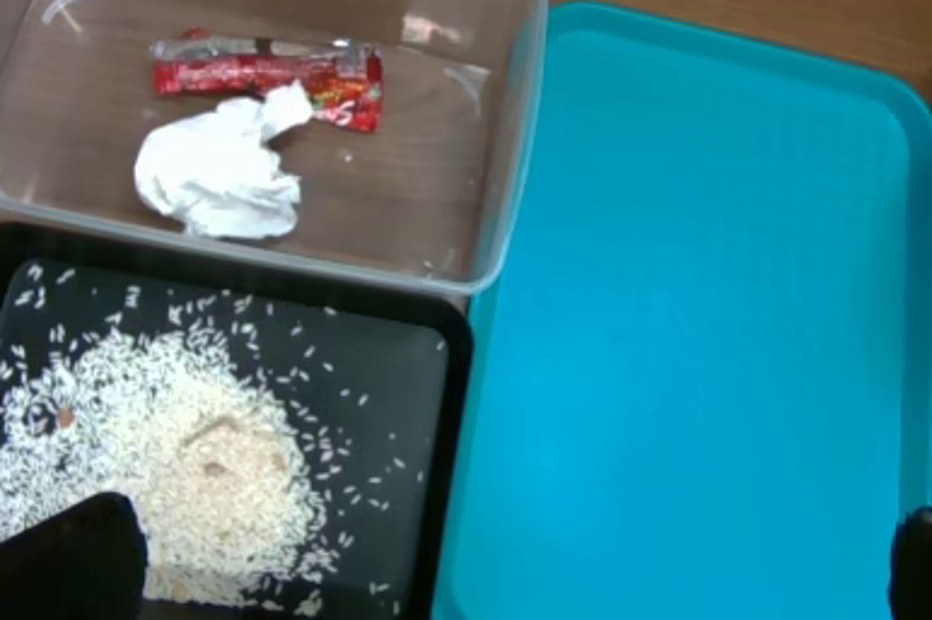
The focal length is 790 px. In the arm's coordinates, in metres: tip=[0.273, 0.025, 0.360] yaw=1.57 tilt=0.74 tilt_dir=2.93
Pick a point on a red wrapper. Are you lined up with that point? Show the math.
Red wrapper: pixel (339, 73)
Going straight down, the gripper lands at: (397, 483)
Gap right in the picture ≈ -0.048 m
Gap up in the picture ≈ 0.236 m
Picture right, in the arm's axes = (cos(yaw), sin(yaw)) = (cos(1.57), sin(1.57)) = (0.001, 1.000)
Picture up, in the arm's axes = (-sin(yaw), cos(yaw)) = (-1.000, 0.001)
Move = gap right * picture right + gap up * picture up = -0.048 * (0.001, 1.000) + 0.236 * (-1.000, 0.001) = (-0.236, -0.048) m
Target = tip + move = (0.273, 0.025) + (-0.236, -0.048) = (0.037, -0.023) m
Distance to move = sqrt((-0.236)^2 + (-0.048)^2) = 0.241 m
Lined up (within 0.02 m)? 0.241 >= 0.02, so no
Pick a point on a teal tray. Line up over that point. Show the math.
Teal tray: pixel (699, 435)
Going straight down, the gripper lands at: (397, 483)
Gap right in the picture ≈ 0.181 m
Gap up in the picture ≈ 0.030 m
Picture right, in the arm's axes = (cos(yaw), sin(yaw)) = (cos(1.57), sin(1.57)) = (0.001, 1.000)
Picture up, in the arm's axes = (-sin(yaw), cos(yaw)) = (-1.000, 0.001)
Move = gap right * picture right + gap up * picture up = 0.181 * (0.001, 1.000) + 0.030 * (-1.000, 0.001) = (-0.030, 0.181) m
Target = tip + move = (0.273, 0.025) + (-0.030, 0.181) = (0.243, 0.206) m
Distance to move = sqrt((-0.030)^2 + 0.181^2) = 0.183 m
Lined up before the move (within 0.02 m)? 0.183 >= 0.02, so no
